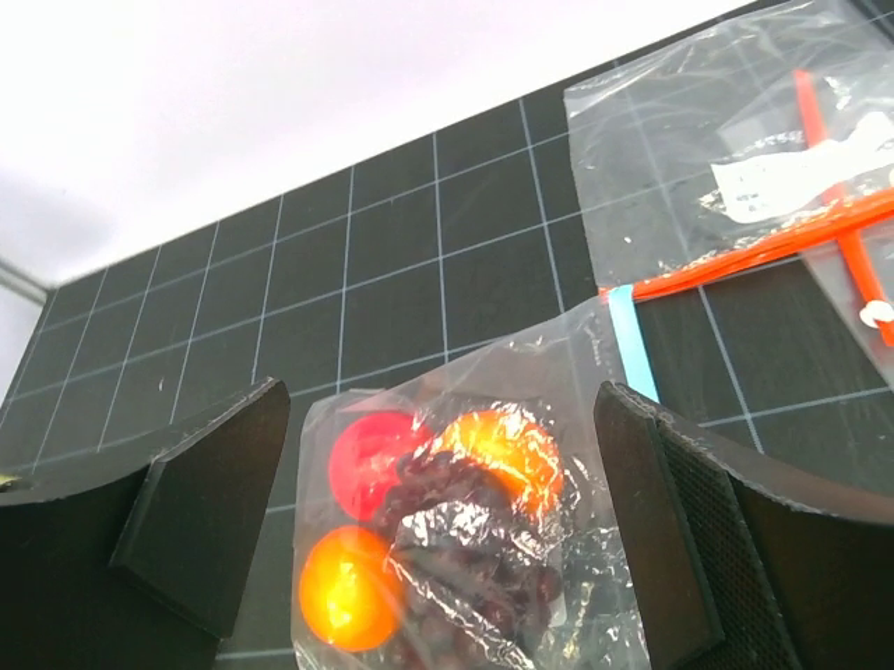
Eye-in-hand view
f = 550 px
Is the bag at pixel 559,614 less than 5 in from the gripper's fingertips? (Y/N)
N
